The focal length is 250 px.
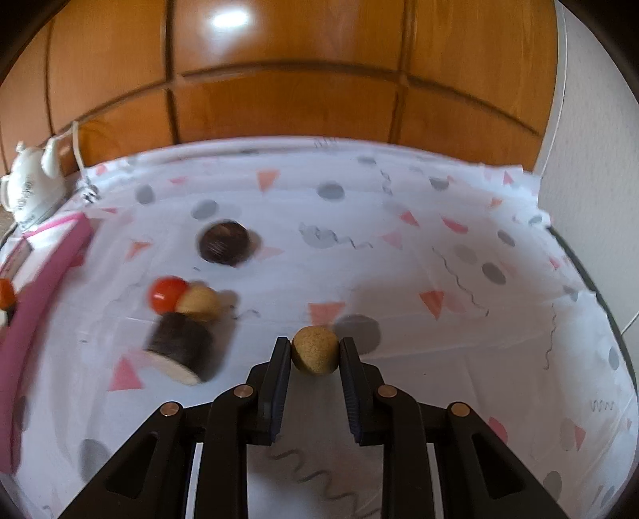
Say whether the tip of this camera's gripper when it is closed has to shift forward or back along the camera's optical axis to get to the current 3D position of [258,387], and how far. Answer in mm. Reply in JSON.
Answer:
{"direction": "back", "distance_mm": 47}

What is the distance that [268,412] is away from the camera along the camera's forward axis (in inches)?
2.75

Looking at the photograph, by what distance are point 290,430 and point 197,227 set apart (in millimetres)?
199

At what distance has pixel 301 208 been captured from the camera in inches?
9.62

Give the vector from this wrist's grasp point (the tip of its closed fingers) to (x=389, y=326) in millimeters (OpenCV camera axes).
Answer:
(48, -5, 23)

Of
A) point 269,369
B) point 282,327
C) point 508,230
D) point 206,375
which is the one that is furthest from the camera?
point 508,230

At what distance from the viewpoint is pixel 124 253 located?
18.7cm

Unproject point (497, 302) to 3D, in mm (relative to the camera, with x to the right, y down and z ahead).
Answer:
(160, 21, 171)

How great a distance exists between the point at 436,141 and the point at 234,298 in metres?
0.423

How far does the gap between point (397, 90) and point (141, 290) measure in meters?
0.438

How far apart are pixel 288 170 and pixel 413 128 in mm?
262

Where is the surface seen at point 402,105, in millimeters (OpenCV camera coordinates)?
(146, -286, 313)

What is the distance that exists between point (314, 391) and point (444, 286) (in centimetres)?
13.3

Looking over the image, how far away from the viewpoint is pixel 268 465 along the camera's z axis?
91 mm

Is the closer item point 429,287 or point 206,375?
point 206,375

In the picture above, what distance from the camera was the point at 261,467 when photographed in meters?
0.089

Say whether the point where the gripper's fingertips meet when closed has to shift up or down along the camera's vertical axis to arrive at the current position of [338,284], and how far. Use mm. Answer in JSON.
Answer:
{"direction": "up", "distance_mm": 33}

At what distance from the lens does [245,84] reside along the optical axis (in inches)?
11.24

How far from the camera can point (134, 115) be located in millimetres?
282

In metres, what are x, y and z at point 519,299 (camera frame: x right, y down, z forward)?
(0.196, 0.020, 0.174)

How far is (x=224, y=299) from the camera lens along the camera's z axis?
0.163 m

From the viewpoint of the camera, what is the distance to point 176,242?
0.661 ft

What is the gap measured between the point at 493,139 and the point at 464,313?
42.3 centimetres

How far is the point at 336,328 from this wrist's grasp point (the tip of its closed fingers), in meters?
0.025

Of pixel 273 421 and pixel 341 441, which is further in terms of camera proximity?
pixel 341 441

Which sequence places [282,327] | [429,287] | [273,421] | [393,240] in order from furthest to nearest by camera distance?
1. [393,240]
2. [429,287]
3. [282,327]
4. [273,421]

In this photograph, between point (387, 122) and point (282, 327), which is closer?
point (282, 327)
